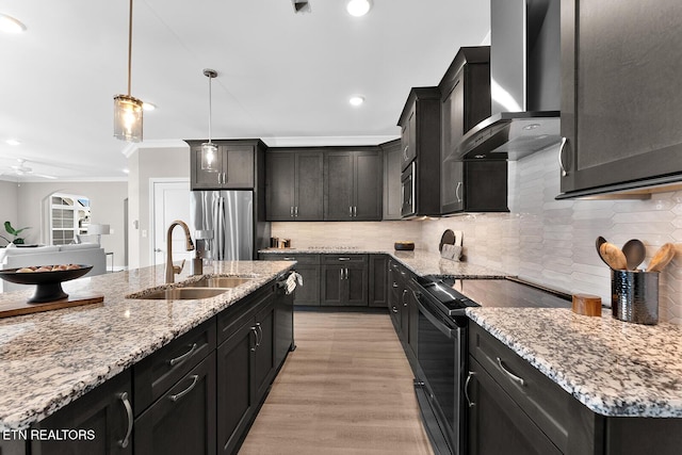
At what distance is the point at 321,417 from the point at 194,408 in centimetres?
116

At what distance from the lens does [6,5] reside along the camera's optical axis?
2094 mm

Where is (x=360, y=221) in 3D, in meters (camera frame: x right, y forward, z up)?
(0.32, 5.07, 0.10)

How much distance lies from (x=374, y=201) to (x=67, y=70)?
392 centimetres

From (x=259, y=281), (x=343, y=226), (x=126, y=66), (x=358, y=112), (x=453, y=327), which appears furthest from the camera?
(x=343, y=226)

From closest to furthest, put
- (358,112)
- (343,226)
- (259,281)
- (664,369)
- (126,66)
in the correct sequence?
(664,369) < (259,281) < (126,66) < (358,112) < (343,226)

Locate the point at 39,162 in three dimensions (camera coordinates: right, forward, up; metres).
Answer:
(-6.79, 7.02, 1.47)

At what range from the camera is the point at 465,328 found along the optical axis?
147 centimetres

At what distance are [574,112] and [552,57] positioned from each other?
0.73 m

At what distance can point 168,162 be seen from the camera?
5.45m

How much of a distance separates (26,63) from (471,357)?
14.0 ft

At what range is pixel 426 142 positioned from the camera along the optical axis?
10.1ft

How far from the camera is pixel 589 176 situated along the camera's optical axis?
102 cm

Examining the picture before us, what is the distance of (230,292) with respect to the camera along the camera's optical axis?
1611mm

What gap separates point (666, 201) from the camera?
1.18 metres

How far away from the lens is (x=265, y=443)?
1.87 metres

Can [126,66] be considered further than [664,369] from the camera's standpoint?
Yes

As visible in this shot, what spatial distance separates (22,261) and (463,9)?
232 inches

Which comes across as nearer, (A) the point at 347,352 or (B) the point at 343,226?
(A) the point at 347,352

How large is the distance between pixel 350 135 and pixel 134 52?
122 inches

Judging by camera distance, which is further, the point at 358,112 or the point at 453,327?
the point at 358,112

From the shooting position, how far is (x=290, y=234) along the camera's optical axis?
17.7ft

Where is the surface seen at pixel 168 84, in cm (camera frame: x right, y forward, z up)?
(-181, 327, 150)
